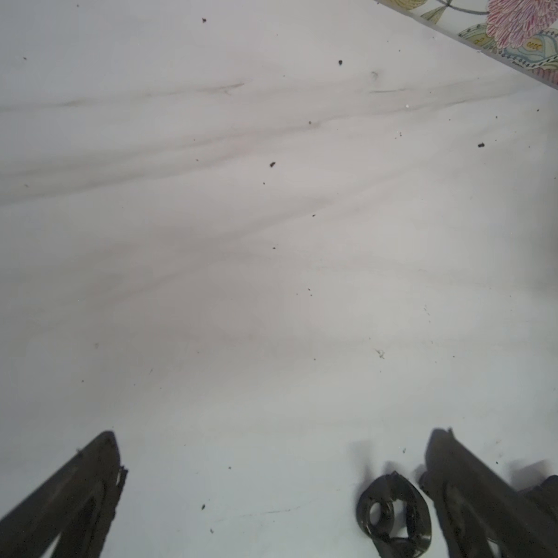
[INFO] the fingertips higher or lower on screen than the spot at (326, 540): higher
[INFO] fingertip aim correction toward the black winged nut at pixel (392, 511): 6.1 cm to the right / 9.0 cm down
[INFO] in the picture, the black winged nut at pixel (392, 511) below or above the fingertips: below
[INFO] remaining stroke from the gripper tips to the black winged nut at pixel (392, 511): 3.0 cm
